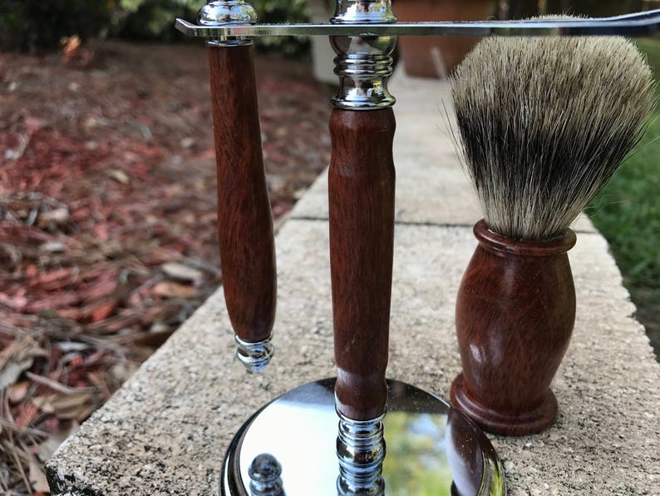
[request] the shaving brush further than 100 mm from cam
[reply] Yes.
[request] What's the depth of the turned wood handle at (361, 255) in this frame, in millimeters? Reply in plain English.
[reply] I'd say 229 mm.
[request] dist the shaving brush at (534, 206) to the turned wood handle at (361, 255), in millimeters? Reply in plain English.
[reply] Roughly 54 mm.
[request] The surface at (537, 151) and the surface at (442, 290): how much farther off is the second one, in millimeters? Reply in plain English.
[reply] Around 145 mm, I think.
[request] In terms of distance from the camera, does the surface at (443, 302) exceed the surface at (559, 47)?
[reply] Yes.
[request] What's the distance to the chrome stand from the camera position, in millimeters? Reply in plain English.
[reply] That's 273 mm.
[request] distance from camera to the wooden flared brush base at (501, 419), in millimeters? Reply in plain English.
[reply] Around 281 mm.
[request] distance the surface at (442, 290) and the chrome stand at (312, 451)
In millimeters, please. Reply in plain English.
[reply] ~134 mm
